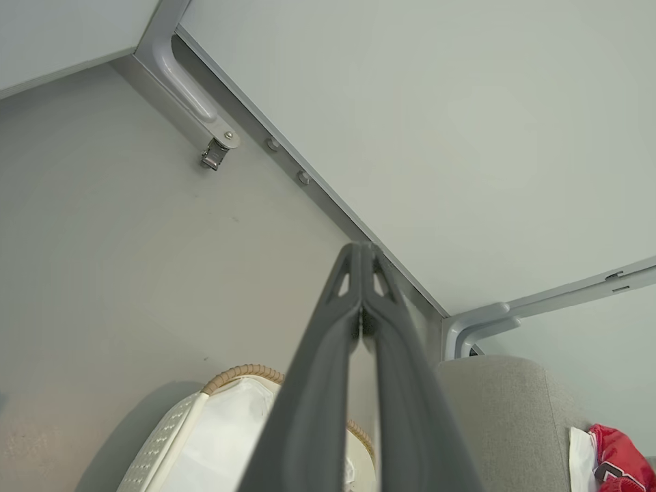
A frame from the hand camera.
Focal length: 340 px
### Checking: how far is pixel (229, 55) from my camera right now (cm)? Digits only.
59.0

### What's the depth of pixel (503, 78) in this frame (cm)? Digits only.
48.5

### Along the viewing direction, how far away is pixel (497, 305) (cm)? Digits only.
80.0

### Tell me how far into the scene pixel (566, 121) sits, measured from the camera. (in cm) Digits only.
50.1

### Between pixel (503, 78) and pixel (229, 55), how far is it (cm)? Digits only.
46.4

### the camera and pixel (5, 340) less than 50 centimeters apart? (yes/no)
Yes.

